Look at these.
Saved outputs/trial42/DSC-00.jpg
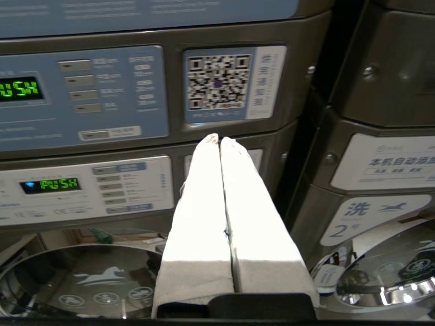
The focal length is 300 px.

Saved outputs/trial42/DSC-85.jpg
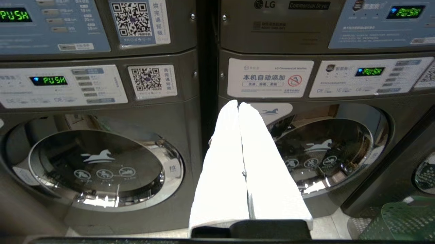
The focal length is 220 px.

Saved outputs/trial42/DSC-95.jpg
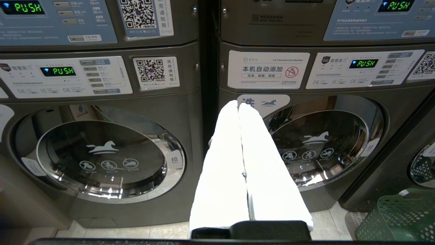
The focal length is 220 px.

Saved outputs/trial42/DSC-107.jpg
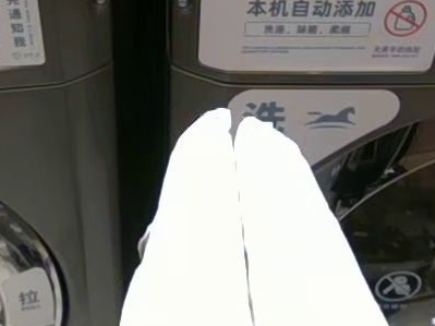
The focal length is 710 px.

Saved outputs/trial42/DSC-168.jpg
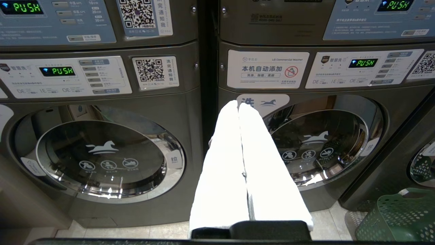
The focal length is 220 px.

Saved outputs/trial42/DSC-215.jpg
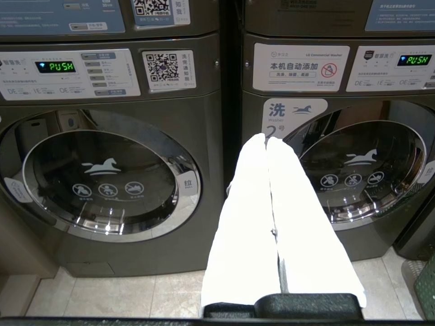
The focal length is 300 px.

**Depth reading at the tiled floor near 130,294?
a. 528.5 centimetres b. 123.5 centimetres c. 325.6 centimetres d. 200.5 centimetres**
b

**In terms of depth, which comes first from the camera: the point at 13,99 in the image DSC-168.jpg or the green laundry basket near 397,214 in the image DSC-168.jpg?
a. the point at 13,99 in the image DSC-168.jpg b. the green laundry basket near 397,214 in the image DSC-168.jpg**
a

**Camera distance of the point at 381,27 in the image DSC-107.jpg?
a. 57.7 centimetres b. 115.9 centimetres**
a

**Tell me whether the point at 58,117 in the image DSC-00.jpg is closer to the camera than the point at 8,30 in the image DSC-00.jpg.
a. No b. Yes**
a

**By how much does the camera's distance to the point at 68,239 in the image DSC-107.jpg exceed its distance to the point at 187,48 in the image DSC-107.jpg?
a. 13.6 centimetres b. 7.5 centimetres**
a

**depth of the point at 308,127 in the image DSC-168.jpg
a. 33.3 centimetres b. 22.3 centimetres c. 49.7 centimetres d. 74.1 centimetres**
d

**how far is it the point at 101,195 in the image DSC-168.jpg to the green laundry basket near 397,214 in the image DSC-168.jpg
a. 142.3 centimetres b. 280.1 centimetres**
a

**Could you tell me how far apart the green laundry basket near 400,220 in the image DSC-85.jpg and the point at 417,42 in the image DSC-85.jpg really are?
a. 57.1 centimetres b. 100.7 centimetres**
b

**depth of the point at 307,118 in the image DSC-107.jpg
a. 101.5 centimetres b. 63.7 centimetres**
b

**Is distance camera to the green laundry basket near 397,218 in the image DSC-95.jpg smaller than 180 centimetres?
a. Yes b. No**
a

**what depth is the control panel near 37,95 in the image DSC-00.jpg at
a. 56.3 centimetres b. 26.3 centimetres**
b

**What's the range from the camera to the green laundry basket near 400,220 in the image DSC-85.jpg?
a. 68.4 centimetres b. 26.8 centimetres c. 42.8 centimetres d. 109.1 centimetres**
d

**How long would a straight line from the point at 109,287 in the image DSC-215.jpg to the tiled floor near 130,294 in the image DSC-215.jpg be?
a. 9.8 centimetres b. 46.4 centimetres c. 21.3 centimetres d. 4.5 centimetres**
a

